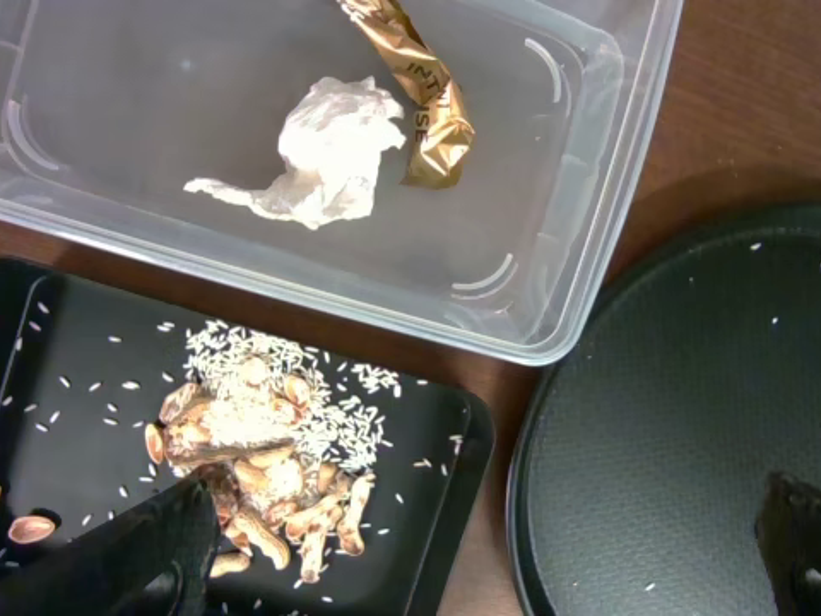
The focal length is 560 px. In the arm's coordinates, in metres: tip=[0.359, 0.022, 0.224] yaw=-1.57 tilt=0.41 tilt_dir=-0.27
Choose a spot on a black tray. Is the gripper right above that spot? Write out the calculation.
Black tray: at (64, 467)
Spot straight below the gripper: (443, 342)
Offset right in the picture ≈ -0.212 m
Offset up in the picture ≈ -0.070 m
Picture right, in the arm's axes = (cos(yaw), sin(yaw)) = (cos(-1.57), sin(-1.57)) = (0.001, -1.000)
Picture up, in the arm's axes = (-sin(yaw), cos(yaw)) = (1.000, 0.001)
Move = offset right * picture right + offset up * picture up = -0.212 * (0.001, -1.000) + (-0.070) * (1.000, 0.001) = (-0.070, 0.212) m
New position = tip + move = (0.359, 0.022) + (-0.070, 0.212) = (0.289, 0.234) m
Distance to move = sqrt((-0.070)^2 + 0.212^2) = 0.223 m
Lined up (within 0.02 m)? 0.223 >= 0.02, so no
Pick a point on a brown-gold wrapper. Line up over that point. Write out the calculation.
Brown-gold wrapper: at (443, 127)
Spot straight below the gripper: (443, 342)
Offset right in the picture ≈ -0.002 m
Offset up in the picture ≈ 0.116 m
Picture right, in the arm's axes = (cos(yaw), sin(yaw)) = (cos(-1.57), sin(-1.57)) = (0.001, -1.000)
Picture up, in the arm's axes = (-sin(yaw), cos(yaw)) = (1.000, 0.001)
Move = offset right * picture right + offset up * picture up = -0.002 * (0.001, -1.000) + 0.116 * (1.000, 0.001) = (0.116, 0.002) m
New position = tip + move = (0.359, 0.022) + (0.116, 0.002) = (0.475, 0.024) m
Distance to move = sqrt(0.116^2 + 0.002^2) = 0.116 m
Lined up already (within 0.02 m)? 0.116 >= 0.02, so no
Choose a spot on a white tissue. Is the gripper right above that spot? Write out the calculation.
White tissue: at (337, 136)
Spot straight below the gripper: (443, 342)
Offset right in the picture ≈ -0.053 m
Offset up in the picture ≈ 0.105 m
Picture right, in the arm's axes = (cos(yaw), sin(yaw)) = (cos(-1.57), sin(-1.57)) = (0.001, -1.000)
Picture up, in the arm's axes = (-sin(yaw), cos(yaw)) = (1.000, 0.001)
Move = offset right * picture right + offset up * picture up = -0.053 * (0.001, -1.000) + 0.105 * (1.000, 0.001) = (0.105, 0.053) m
New position = tip + move = (0.359, 0.022) + (0.105, 0.053) = (0.464, 0.075) m
Distance to move = sqrt(0.105^2 + 0.053^2) = 0.118 m
Lined up (within 0.02 m)? 0.118 >= 0.02, so no
